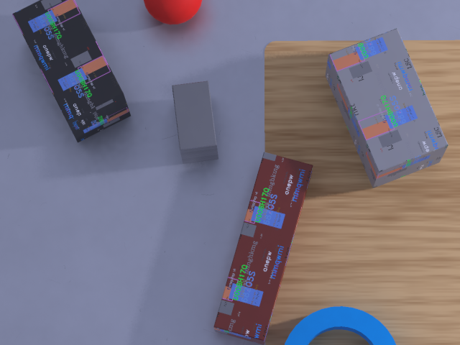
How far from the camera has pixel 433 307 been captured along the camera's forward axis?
1.440 m

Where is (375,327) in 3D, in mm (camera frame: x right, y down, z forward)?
(141, 150, 1413)

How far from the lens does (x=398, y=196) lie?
1.466 meters

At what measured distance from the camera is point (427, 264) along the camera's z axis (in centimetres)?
145.0

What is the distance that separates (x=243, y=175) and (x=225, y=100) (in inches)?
3.17

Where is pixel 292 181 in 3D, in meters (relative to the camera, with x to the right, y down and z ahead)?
(0.062, 0.009, 1.432)

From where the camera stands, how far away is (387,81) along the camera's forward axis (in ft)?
4.645

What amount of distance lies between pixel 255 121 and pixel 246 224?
0.121 metres

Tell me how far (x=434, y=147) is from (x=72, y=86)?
13.87 inches

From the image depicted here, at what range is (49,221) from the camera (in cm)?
146.9

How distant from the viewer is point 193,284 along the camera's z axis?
1452mm

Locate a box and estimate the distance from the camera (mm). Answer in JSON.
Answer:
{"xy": [263, 248], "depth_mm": 1418}

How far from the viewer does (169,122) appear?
4.886ft

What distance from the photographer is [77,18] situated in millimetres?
1426

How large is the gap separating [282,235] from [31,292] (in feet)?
0.843
